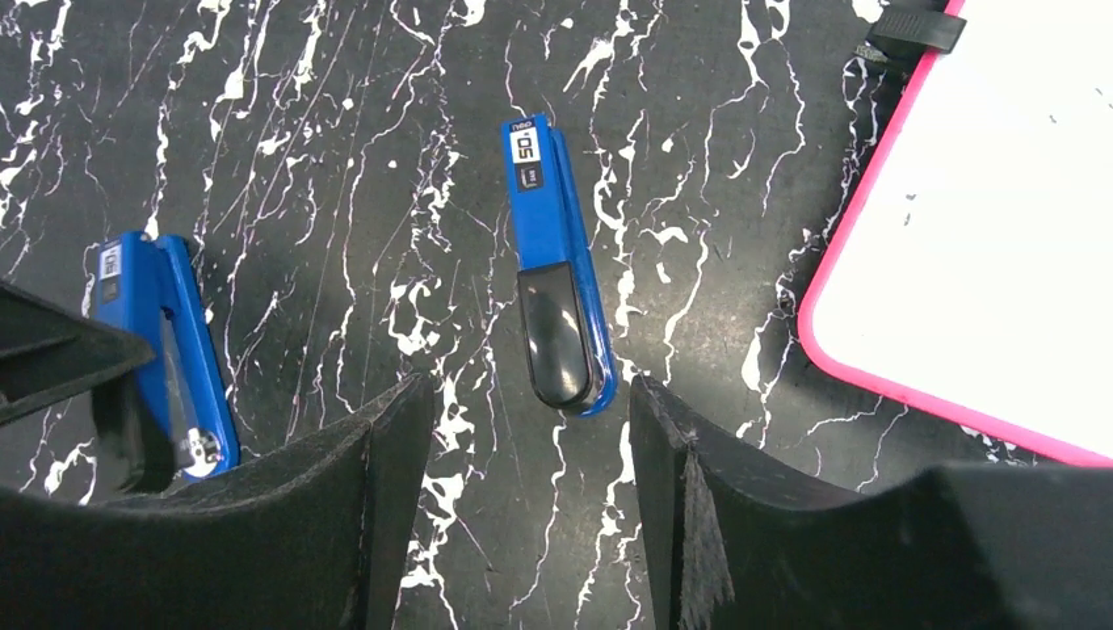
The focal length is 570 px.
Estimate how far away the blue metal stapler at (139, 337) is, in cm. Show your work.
Actual size ~ 13.5 cm
Edge pixels: (114, 240), (175, 472)
Size in the image = sqrt((175 - 114)**2 + (472 - 240)**2) = 240 px
Distance = focal length * actual size / size in the image = 570 * 13.5 / 240 = 32.1 cm
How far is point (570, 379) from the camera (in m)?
0.241
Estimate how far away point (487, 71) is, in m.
0.320
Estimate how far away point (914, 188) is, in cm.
22.1
